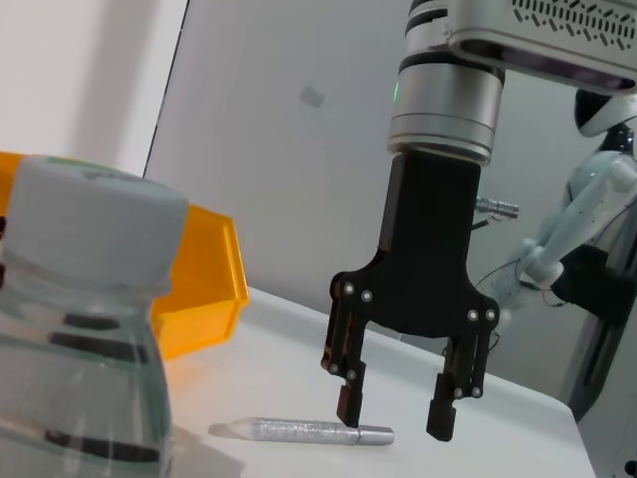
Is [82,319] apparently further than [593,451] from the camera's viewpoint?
No

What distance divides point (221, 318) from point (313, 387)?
110 mm

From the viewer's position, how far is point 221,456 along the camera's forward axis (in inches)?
15.92

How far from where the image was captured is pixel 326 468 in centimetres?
42.9

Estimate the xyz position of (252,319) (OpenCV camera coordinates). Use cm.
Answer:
(-7.1, 8.7, 71.5)

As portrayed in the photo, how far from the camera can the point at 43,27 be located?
2.095ft

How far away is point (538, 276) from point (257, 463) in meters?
1.584

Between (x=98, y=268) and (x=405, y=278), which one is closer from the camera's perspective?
(x=98, y=268)

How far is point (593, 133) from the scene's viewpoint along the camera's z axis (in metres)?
1.955

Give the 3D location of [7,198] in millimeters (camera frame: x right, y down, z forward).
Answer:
(-215, -28, 455)

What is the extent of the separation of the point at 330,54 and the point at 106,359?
2.510 ft

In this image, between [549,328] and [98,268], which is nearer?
[98,268]

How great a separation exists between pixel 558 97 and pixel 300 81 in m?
1.520

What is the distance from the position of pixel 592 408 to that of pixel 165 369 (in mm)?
1707

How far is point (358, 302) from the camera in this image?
0.310m

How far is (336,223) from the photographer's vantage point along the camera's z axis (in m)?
0.864

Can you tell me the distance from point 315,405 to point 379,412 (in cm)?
6.1

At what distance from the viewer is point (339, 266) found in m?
0.870

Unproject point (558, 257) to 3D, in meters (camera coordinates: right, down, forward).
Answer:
(0.660, 0.051, 1.848)

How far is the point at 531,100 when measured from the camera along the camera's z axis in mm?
2156

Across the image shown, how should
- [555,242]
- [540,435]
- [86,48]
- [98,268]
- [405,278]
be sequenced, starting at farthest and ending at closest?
1. [555,242]
2. [86,48]
3. [540,435]
4. [405,278]
5. [98,268]

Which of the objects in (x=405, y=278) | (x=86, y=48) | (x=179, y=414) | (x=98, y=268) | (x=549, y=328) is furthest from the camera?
(x=549, y=328)

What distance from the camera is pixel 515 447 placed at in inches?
22.55
